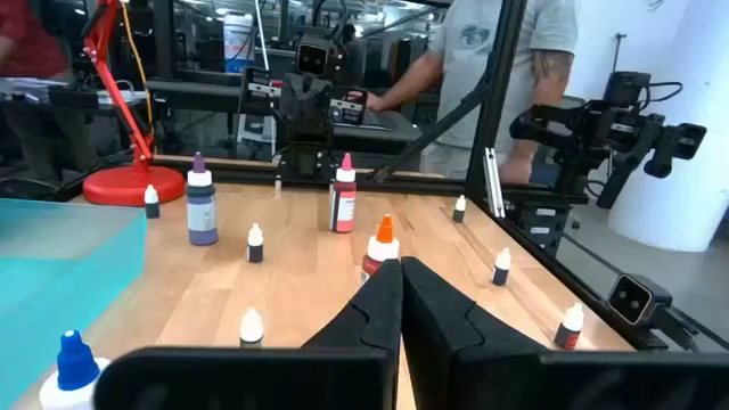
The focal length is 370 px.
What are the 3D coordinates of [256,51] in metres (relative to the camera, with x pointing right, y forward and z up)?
(-0.456, 1.511, 0.645)

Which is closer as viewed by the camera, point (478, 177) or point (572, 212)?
point (478, 177)

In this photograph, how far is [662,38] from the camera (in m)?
2.247

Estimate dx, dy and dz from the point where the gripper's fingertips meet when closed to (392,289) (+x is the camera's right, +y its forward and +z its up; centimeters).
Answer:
(-0.5, -2.9, 0.1)

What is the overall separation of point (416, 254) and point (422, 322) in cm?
46.5

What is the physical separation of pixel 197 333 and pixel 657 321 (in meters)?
0.463

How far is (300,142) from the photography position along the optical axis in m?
0.726

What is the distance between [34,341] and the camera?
0.267 metres

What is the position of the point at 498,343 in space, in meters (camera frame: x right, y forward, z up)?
(0.021, 0.058, -0.021)

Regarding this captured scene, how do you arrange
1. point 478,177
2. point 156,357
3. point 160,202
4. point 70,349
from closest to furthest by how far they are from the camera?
point 156,357 → point 70,349 → point 160,202 → point 478,177

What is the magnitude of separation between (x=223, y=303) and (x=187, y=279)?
0.064 meters

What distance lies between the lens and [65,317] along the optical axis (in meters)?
0.297

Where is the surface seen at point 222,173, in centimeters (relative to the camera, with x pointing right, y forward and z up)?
(-29.4, 74.7, 7.1)

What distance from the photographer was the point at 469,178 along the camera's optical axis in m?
0.823

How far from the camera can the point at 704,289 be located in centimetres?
210.4

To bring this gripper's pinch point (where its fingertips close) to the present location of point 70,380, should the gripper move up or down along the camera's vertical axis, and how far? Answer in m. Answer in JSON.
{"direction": "down", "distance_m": 0.062}

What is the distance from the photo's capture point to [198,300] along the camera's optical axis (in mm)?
380

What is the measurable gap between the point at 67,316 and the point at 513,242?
0.587 m

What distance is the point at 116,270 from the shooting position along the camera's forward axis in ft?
1.193

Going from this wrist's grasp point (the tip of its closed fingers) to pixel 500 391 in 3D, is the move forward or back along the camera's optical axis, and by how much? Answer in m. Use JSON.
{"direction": "back", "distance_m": 0.066}

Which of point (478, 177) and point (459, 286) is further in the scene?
point (478, 177)

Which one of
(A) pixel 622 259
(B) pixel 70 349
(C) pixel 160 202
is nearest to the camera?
(B) pixel 70 349

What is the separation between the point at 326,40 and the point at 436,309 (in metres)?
0.559

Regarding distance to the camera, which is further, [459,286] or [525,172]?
[525,172]

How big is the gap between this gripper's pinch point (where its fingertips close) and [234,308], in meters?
0.314

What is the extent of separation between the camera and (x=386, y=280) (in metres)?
0.086

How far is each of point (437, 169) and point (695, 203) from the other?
238.0 cm
